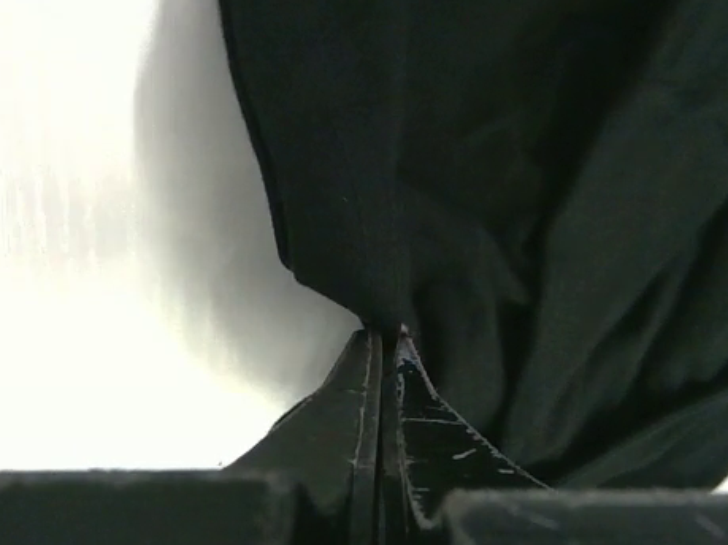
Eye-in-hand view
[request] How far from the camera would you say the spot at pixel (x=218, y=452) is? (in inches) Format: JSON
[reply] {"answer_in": 7.3}
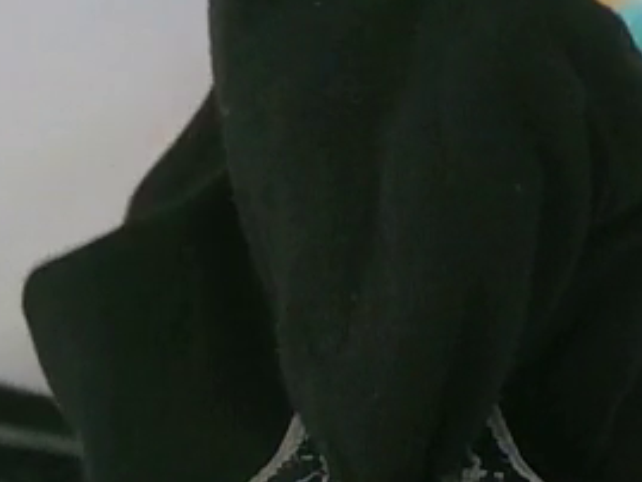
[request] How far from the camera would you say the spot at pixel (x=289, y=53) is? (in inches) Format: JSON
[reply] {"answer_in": 5.3}
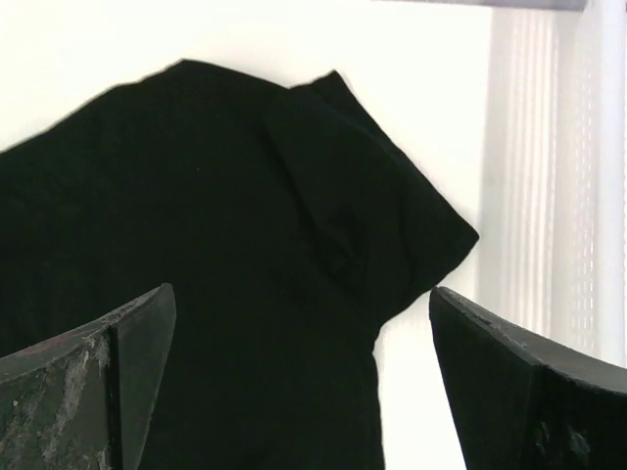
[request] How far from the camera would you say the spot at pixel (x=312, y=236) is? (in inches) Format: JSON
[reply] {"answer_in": 12.2}
